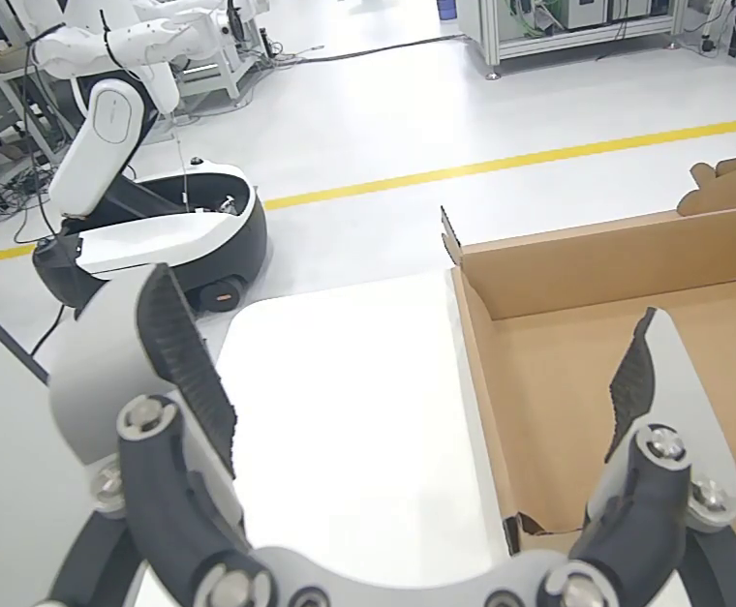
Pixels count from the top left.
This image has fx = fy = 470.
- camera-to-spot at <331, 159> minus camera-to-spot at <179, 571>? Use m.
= 2.362
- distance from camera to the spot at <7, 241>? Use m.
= 2.579
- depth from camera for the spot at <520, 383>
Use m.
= 0.355
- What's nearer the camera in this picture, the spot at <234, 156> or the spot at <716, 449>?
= spot at <716, 449>
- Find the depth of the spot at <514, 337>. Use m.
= 0.391
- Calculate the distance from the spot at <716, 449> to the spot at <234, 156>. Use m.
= 2.940
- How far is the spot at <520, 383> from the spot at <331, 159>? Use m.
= 2.256
